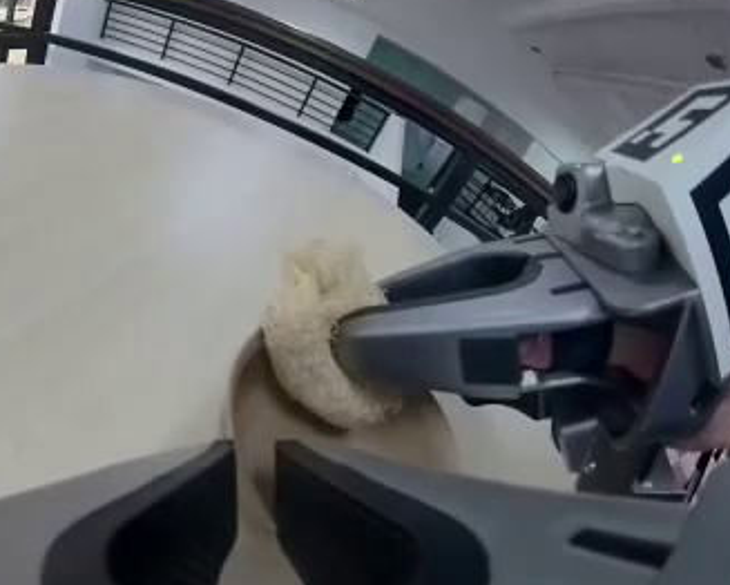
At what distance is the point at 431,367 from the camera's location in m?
0.13

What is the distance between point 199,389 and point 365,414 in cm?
8.4

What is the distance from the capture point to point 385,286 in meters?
0.17

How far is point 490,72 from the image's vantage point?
4809 mm

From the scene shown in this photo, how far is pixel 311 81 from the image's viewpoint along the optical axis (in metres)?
4.73

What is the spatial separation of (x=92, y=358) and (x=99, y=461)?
53mm

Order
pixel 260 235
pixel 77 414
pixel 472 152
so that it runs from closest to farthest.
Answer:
pixel 77 414
pixel 260 235
pixel 472 152

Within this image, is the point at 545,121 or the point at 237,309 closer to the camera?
the point at 237,309

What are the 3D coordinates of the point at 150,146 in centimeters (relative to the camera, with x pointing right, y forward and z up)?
(-24.0, 31.6, 17.6)

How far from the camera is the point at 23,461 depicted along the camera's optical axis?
7.8 centimetres

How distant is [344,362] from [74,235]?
19.6 centimetres

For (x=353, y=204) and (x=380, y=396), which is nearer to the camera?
(x=380, y=396)

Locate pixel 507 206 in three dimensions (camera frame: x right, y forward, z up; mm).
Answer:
(2110, 4938, 1208)

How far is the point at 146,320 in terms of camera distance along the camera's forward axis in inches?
6.37

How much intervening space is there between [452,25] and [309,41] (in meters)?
5.15

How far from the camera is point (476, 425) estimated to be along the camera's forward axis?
27.5cm

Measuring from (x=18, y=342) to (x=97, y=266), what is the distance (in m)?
0.07

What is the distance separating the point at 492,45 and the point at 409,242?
18.764 feet

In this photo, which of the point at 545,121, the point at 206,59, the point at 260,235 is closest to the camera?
the point at 260,235

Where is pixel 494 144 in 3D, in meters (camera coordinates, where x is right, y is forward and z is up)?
(0.364, 0.889, 0.388)

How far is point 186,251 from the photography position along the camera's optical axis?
224 mm

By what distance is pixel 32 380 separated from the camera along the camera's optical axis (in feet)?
0.32

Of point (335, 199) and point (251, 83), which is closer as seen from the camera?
point (335, 199)
